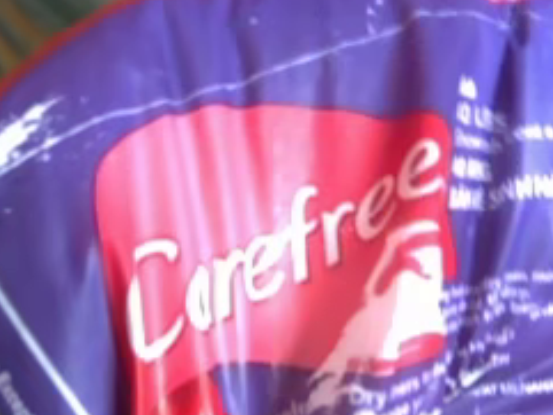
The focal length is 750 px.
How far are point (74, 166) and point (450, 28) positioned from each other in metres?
0.048

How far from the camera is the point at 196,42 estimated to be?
0.084m

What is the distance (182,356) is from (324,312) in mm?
16

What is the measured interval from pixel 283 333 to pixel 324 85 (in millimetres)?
28

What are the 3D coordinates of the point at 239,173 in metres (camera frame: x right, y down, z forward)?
(-0.004, -0.004, 0.081)

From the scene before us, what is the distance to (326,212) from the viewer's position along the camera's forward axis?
82 mm

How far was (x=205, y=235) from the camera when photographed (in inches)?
3.09

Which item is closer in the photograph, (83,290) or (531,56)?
(83,290)

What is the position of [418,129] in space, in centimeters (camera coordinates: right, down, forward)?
(1.6, -0.9, 8.7)

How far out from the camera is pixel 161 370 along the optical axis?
74mm

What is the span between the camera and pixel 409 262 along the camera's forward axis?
8.1 cm

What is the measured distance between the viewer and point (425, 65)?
89 mm

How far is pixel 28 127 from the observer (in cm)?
7.6

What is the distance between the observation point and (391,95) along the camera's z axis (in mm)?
87

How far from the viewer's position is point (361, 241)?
8.2 cm

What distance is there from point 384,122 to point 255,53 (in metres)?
0.017

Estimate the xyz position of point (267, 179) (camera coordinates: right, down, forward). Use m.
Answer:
(-0.001, -0.003, 0.082)

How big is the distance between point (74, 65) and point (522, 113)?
5.4cm
